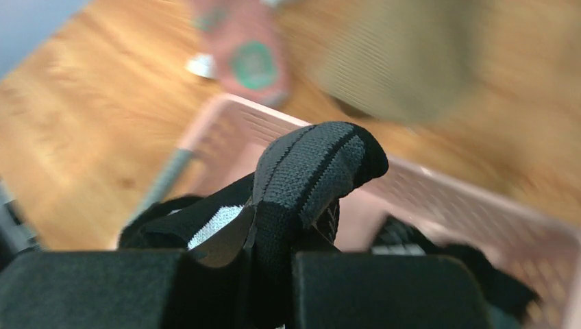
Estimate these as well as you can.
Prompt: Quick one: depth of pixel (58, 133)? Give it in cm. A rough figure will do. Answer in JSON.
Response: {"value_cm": 41}

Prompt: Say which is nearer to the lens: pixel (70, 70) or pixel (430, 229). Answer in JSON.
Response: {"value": "pixel (430, 229)"}

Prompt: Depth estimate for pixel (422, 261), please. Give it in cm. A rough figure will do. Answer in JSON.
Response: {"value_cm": 3}

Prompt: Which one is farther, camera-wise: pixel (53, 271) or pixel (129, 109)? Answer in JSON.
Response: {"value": "pixel (129, 109)"}

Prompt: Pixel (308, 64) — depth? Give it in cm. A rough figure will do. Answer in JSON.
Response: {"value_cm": 37}

